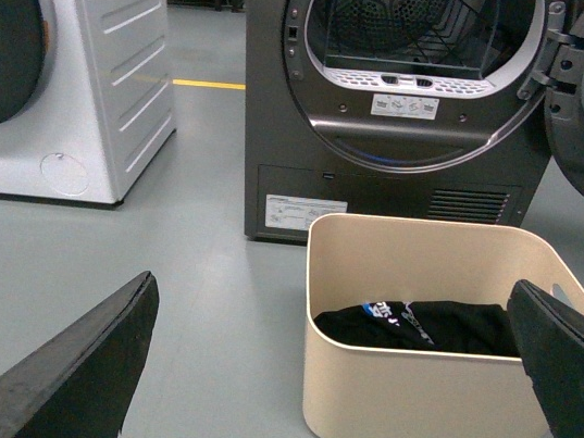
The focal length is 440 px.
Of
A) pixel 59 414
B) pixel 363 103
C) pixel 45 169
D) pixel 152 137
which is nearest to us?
pixel 59 414

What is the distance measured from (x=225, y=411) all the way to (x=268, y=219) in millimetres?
433

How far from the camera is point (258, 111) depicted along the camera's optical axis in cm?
81.4

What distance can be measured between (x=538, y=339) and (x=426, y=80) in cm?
83.7

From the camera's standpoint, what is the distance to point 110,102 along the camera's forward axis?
0.981m

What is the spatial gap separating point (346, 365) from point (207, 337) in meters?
0.335

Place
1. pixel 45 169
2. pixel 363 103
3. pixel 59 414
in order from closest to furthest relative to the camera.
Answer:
pixel 59 414 → pixel 363 103 → pixel 45 169

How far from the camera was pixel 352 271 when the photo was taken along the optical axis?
76.0cm

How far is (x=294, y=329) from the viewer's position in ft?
2.589

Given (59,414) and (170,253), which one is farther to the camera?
(170,253)

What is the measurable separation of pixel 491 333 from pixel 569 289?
0.137 metres

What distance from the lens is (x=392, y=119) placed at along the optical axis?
82.6cm

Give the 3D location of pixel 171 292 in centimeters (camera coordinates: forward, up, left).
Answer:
(85.0, -14.4, 23.6)

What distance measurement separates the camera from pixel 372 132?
2.744ft

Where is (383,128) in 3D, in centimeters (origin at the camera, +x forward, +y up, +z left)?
(83.2, 17.4, -17.6)

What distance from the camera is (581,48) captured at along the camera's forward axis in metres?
0.706

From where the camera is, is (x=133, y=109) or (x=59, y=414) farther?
(x=133, y=109)

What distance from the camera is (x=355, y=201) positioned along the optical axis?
0.919 m

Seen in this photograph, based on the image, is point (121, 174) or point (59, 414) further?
point (121, 174)

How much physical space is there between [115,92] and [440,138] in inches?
28.81

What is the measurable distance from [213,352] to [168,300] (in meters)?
0.160

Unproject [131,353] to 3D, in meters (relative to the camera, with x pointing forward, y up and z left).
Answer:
(0.086, -0.027, 0.032)

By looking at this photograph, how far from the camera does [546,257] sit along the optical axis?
633 millimetres
